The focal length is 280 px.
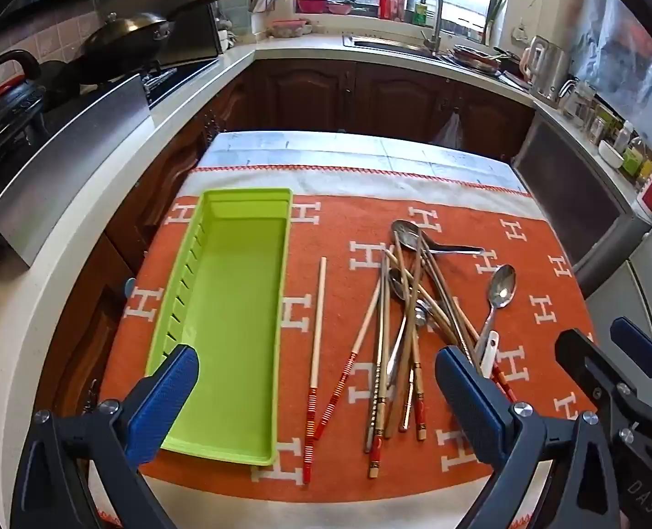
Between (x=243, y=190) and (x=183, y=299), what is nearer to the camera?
(x=183, y=299)

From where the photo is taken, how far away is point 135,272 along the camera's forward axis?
374mm

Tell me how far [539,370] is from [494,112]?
1019 millimetres

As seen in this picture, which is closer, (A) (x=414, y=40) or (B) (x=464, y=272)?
(B) (x=464, y=272)

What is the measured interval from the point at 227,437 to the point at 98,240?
29.2 cm

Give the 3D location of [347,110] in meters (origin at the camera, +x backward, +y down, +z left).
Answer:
(-0.927, -0.565, -0.084)

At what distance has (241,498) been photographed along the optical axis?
0.17m

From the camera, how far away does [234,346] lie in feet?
0.86

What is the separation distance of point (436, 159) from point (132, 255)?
578 mm

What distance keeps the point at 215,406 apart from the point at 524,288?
16.24 inches

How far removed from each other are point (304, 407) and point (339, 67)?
3.217 feet

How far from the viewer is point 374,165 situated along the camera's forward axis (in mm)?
468

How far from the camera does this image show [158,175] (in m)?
0.41

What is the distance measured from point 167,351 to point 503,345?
1.200 feet

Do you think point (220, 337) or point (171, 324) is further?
point (220, 337)

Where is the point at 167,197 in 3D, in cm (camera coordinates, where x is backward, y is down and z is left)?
(-45.8, -12.7, 29.5)

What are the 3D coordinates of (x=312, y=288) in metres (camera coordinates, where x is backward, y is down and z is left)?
(-0.310, 0.027, 0.015)

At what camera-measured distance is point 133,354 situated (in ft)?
0.79

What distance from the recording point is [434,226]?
1.255 feet

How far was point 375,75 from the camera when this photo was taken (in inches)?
31.76

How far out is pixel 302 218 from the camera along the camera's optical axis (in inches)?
14.69

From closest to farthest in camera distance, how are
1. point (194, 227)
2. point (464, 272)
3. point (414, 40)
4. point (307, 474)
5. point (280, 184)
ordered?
1. point (307, 474)
2. point (194, 227)
3. point (464, 272)
4. point (280, 184)
5. point (414, 40)

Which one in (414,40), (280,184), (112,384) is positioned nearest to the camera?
(112,384)
